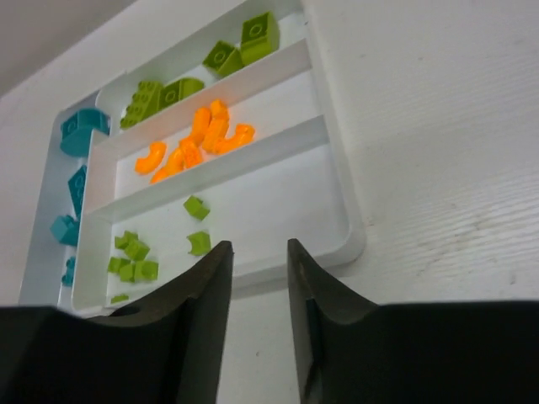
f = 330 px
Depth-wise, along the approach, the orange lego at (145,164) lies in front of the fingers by 18.1 cm.
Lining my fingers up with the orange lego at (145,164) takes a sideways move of 12.9 cm to the left.
